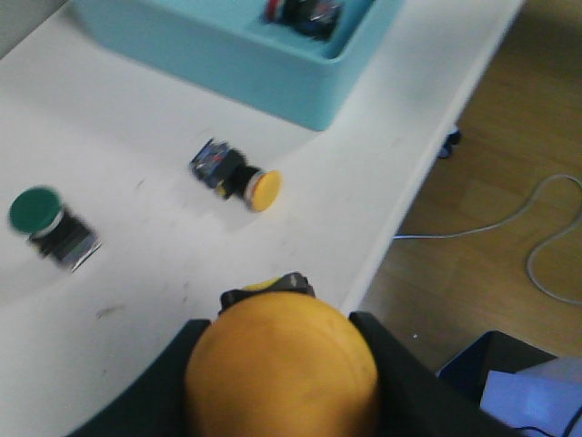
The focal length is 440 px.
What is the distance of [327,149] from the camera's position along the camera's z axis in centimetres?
42.9

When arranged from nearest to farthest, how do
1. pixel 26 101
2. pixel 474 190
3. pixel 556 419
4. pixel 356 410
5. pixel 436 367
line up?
pixel 356 410
pixel 26 101
pixel 556 419
pixel 436 367
pixel 474 190

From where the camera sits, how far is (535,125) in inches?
55.75

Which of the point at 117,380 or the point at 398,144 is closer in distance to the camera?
the point at 117,380

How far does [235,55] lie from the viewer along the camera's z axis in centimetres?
40.7

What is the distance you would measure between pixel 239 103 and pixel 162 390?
1.332ft

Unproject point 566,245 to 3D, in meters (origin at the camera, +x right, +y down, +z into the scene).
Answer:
(0.748, 0.127, 1.225)

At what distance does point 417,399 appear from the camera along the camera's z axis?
0.226 feet

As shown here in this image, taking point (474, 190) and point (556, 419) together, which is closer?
point (556, 419)

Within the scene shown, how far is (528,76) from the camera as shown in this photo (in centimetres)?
150.3

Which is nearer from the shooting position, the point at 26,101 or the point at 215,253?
the point at 215,253

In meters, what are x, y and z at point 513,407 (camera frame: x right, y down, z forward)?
(0.322, 0.303, 0.653)

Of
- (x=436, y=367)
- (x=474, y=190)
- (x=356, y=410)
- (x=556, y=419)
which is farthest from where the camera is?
(x=474, y=190)

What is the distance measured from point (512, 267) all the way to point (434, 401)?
1281 millimetres

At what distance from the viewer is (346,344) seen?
0.265 feet

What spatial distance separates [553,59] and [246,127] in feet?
4.910

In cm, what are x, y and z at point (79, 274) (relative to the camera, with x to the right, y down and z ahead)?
(-17.9, 6.4, 37.9)

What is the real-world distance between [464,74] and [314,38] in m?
0.164

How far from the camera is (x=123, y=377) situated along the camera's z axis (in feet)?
1.118

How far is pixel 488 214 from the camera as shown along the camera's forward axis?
1281mm

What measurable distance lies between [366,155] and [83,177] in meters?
0.268

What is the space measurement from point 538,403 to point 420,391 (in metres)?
0.683

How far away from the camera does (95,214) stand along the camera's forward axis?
0.404m
